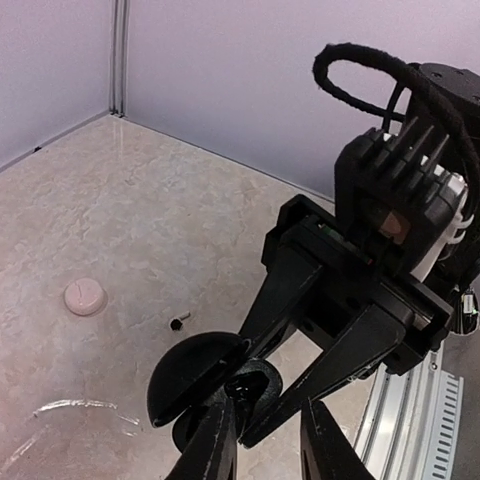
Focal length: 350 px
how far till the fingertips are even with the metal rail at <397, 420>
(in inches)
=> Around 6.3 in forward.
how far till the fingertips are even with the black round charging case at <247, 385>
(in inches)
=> Around 1.0 in forward.
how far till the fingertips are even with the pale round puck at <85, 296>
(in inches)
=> Around 9.7 in forward.
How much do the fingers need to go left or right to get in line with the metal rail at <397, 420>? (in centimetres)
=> Should be 15.4 cm right.
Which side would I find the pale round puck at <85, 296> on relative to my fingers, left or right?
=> Hmm, left.
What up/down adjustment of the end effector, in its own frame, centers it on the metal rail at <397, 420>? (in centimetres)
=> Shift 25.2 cm down.
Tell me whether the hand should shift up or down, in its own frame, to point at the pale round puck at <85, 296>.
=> You'd move down.
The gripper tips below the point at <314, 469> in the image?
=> No.
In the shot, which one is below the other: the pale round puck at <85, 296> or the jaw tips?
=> The jaw tips appear below the pale round puck at <85, 296> in the shot.
